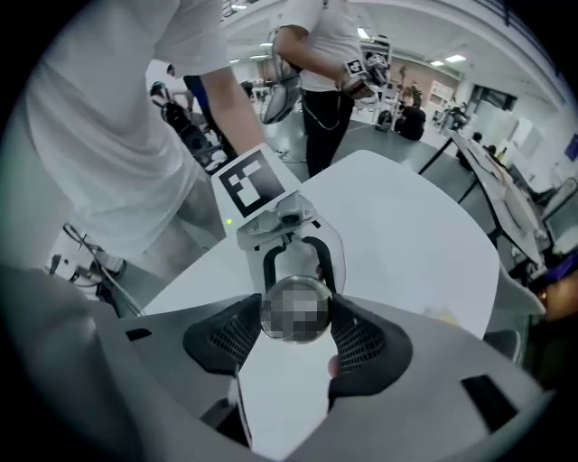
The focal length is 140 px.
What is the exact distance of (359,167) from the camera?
36.1cm

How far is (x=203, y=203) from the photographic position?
0.42 m

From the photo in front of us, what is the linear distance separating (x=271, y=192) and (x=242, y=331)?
12.0cm

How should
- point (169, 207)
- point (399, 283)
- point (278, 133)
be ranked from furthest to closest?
point (278, 133)
point (169, 207)
point (399, 283)

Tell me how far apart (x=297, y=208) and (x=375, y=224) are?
8.26 inches

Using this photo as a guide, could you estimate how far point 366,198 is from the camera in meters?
0.30

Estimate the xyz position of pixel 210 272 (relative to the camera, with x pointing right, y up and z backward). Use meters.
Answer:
(-0.176, -0.092, -0.255)

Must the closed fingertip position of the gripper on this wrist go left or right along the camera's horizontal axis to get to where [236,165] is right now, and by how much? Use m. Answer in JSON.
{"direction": "left", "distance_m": 0.051}

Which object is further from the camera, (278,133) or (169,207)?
(278,133)

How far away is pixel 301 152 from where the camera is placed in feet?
5.82

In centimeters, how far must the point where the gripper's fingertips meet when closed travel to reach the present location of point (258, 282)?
6.2

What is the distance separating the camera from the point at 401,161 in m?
1.54

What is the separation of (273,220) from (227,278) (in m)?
0.18

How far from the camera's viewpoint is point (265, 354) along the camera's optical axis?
175 millimetres

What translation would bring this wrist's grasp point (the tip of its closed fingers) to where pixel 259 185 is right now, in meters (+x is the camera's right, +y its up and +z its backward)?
(-0.028, 0.097, -0.024)

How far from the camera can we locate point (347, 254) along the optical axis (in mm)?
242

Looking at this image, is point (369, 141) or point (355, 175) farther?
point (369, 141)

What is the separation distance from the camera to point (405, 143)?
178.7cm

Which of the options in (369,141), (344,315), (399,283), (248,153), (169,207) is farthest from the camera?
(369,141)

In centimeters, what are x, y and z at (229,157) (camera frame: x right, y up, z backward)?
(-49.8, 55.8, -92.7)

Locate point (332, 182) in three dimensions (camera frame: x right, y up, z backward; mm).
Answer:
(101, 123, -340)

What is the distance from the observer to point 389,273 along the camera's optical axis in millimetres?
212

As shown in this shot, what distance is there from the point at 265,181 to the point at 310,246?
0.544ft

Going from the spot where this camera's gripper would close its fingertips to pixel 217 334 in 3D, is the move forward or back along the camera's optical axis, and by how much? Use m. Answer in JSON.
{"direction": "back", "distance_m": 0.056}

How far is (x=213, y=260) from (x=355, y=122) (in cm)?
333.0

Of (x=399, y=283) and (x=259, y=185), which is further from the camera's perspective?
(x=399, y=283)

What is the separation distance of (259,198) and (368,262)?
0.710 feet
